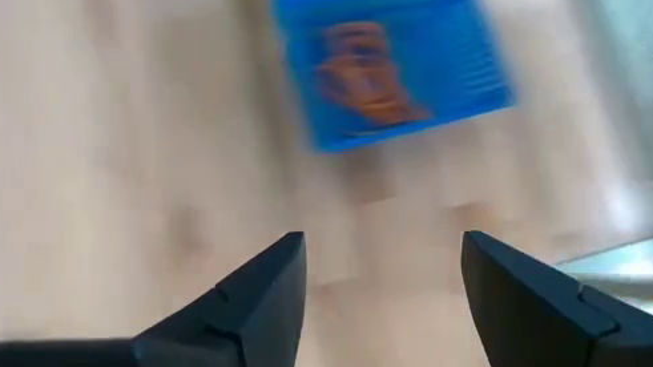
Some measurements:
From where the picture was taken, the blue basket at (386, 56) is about 35.3 centimetres away.
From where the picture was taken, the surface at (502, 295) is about 8.2 centimetres away.
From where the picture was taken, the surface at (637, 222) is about 39.9 centimetres away.
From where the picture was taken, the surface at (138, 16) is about 31.5 centimetres away.
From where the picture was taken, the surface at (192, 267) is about 29.4 centimetres away.
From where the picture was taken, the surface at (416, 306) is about 32.9 centimetres away.
